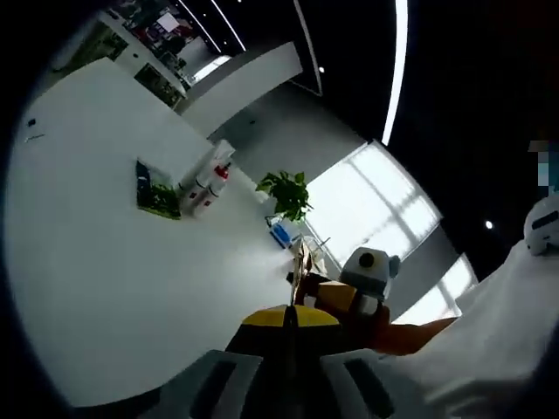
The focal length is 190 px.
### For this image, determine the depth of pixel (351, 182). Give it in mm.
2522 mm

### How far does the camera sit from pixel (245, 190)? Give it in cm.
115.4 cm

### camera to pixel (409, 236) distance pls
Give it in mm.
2164 mm

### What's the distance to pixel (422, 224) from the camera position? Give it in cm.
213.6 cm

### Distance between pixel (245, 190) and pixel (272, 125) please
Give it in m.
2.311 m

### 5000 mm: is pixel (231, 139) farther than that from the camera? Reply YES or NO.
NO

